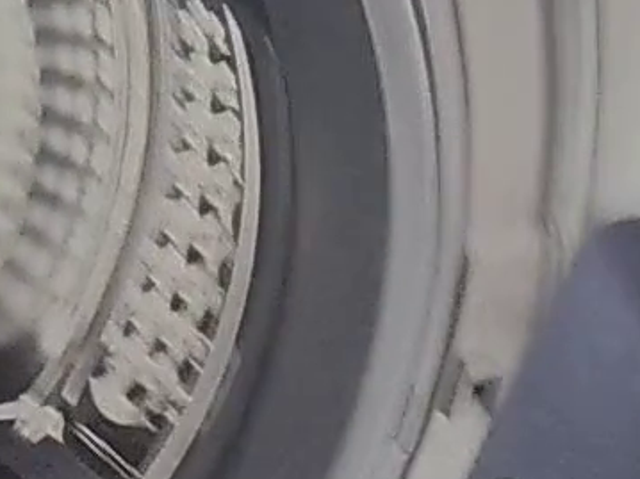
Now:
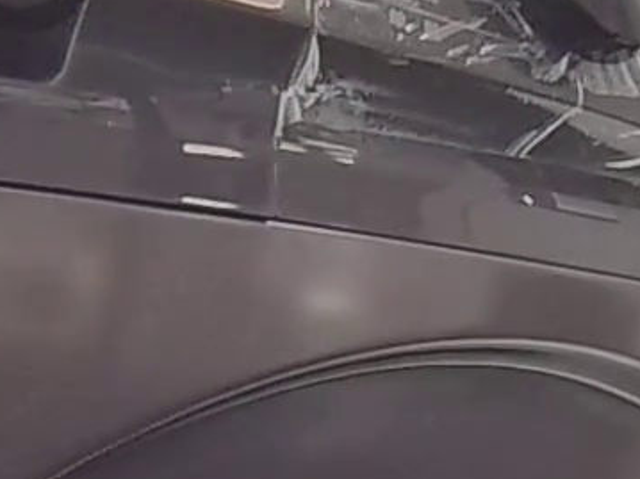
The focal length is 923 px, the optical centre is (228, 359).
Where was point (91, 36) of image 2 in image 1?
out of view
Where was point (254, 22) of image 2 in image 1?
out of view
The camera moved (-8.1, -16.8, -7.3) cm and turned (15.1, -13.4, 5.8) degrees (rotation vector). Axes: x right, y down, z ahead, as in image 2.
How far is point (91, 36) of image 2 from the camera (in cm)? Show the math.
Match in image 1: out of view, so can't triangulate
Estimated depth ~ 17.0 cm
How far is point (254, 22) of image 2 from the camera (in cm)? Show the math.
Match in image 1: out of view, so can't triangulate
Estimated depth ~ 17.8 cm
